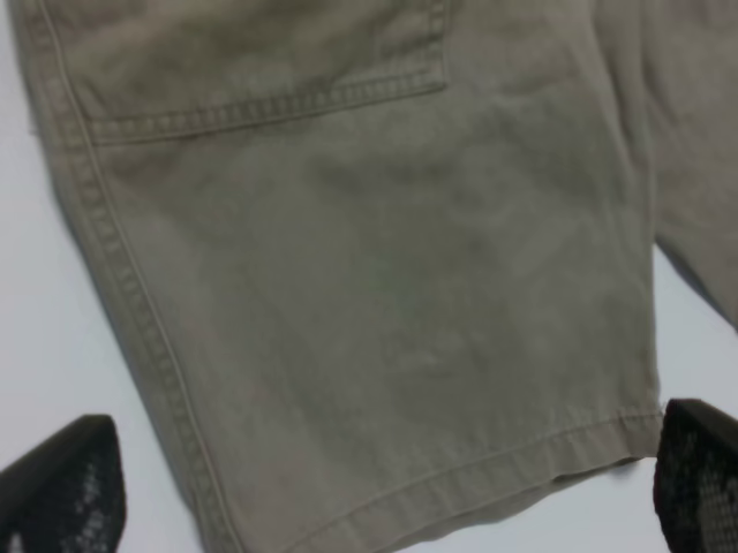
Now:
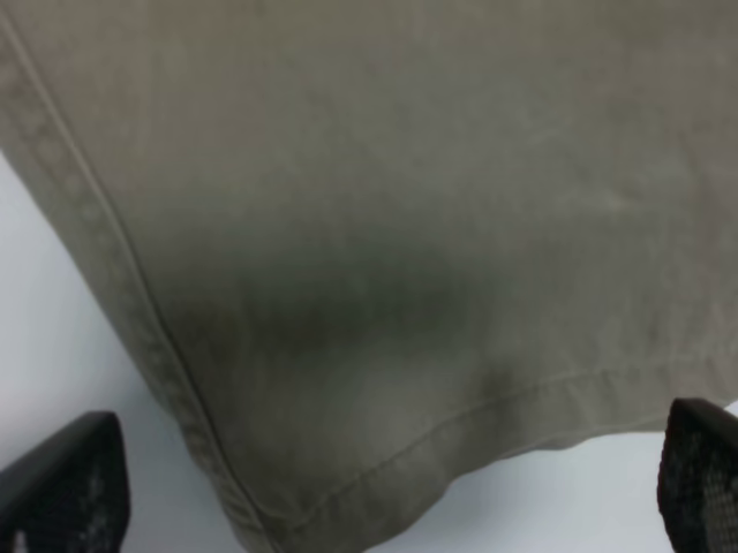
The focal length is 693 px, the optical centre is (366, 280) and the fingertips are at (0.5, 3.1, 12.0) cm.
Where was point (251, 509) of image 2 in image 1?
[237, 540]
